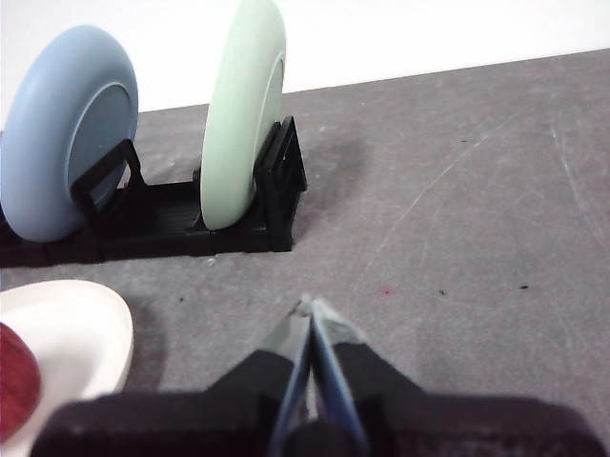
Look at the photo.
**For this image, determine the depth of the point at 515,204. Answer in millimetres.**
I'd estimate 367 millimetres.

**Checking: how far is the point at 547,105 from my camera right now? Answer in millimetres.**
I'd say 525 millimetres.

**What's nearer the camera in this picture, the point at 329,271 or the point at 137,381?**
I'd say the point at 137,381.

